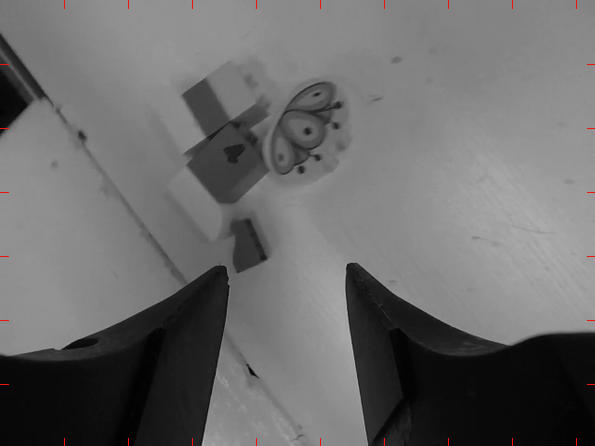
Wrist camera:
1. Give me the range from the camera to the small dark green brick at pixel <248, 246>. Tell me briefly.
That's 0.242m.
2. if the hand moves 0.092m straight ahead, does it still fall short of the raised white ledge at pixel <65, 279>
No
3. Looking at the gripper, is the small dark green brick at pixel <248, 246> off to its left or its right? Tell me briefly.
Going by the photo, left.
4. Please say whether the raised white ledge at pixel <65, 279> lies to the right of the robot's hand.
No
